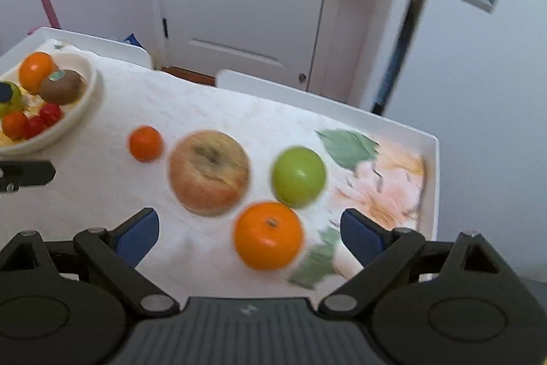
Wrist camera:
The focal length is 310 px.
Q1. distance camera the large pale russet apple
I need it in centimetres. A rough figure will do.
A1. 24 centimeters

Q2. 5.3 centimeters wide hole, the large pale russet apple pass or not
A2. no

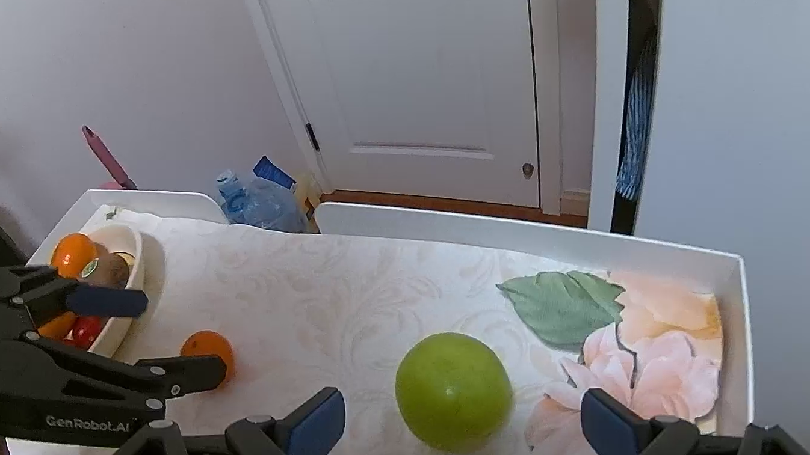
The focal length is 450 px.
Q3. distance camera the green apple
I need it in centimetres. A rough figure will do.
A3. 18 centimeters

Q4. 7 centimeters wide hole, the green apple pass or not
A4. yes

